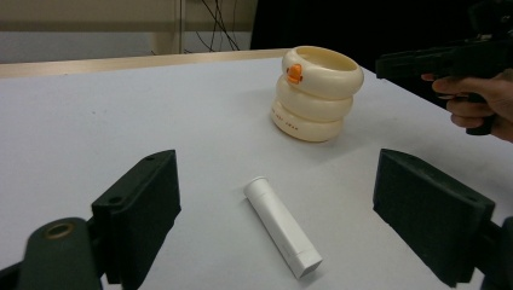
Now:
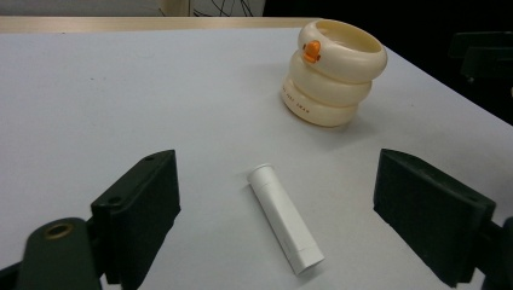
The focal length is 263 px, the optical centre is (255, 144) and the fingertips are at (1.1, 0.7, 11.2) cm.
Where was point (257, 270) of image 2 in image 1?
[258, 276]
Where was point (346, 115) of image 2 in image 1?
[333, 129]
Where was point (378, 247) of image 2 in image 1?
[375, 248]
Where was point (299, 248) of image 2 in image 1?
[297, 251]
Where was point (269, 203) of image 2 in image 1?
[266, 212]
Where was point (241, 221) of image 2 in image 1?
[240, 232]
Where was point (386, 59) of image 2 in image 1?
[363, 76]
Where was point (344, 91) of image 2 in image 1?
[328, 107]
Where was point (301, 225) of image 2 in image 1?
[298, 229]
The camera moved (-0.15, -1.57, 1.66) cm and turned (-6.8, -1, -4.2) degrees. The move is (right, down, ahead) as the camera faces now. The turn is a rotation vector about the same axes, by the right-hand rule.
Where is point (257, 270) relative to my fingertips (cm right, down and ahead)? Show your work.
Match in image 1: (258, 276)
Lens distortion: small
Corrected for the turn = (258, 276) rotated by (6.8, 1, 4.2) degrees = (254, 239)
Shift in y = 239 - 270 = -31 px
Pixels from centre = 239 - 144 = 95 px
Depth = (focal length * move down - pixels from centre * move ahead) / shift = (263 * (-1.57) - 95 * 1.66) / (-31) = (-412.91 - 157.7) / (-31) = -570.61 / (-31) = 18.4 cm
Right of the camera = (x - centre x) * depth / focal length = (257 - 255) * 18.4 / 263 = 0.1 cm
Down from the camera = (y - centre y) * depth / focal length = (270 - 144) * 18.4 / 263 = 8.8 cm
From the fingertips = (right, down, depth) - fingertips = (0.1, 8.8, 18.4) - (1.1, 0.7, 11.2) = (-1.0, 8.1, 7.2) cm
Between the fingers? no
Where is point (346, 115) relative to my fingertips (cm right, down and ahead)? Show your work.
Match in image 1: (333, 129)
Lens distortion: small, but there's too little parallax to triangulate reliably
Depth by eye: about 31.7 cm
Right of the camera = (x - centre x) * depth / focal length = (346 - 255) * 31.7 / 263 = 11.0 cm
Down from the camera = (y - centre y) * depth / focal length = (115 - 144) * 31.7 / 263 = -3.5 cm
From the fingertips = (right, down, depth) - fingertips = (11.0, -3.5, 31.7) - (1.1, 0.7, 11.2) = (9.9, -4.2, 20.5) cm
Between the fingers? no
